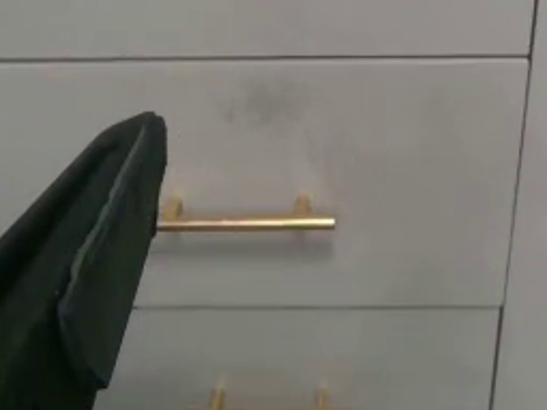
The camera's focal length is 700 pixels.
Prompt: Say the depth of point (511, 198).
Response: The estimated depth of point (511, 198) from the camera is 50.4 centimetres.

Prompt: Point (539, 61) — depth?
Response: The range from the camera to point (539, 61) is 42.8 centimetres.

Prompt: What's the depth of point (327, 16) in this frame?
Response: From the look of it, point (327, 16) is 42.6 centimetres from the camera.

